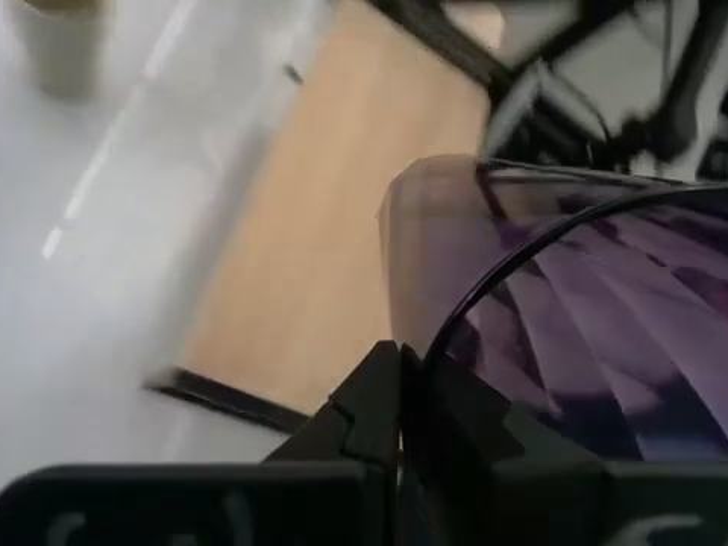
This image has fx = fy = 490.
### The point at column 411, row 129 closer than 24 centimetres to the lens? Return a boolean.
False

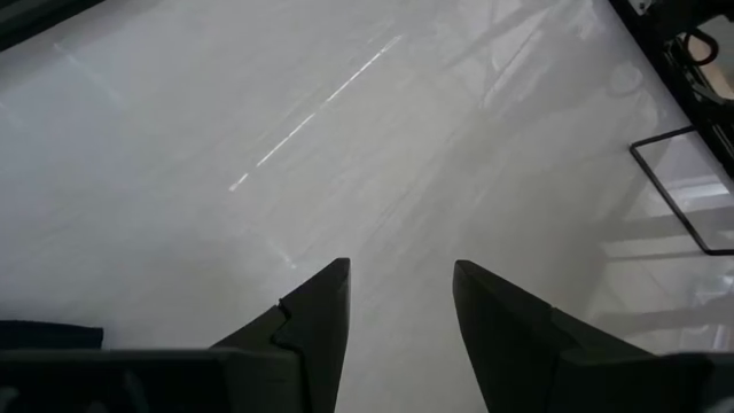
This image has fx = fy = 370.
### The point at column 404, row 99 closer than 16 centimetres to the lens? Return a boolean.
False

